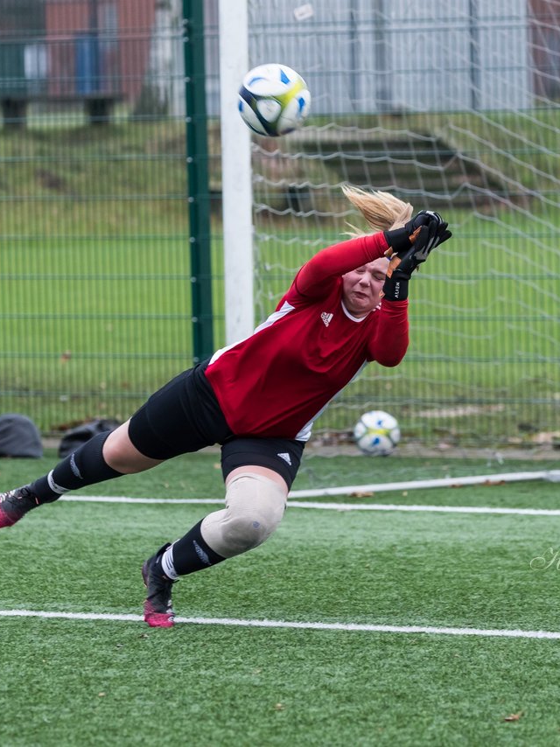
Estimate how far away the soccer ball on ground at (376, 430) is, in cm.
1750.0
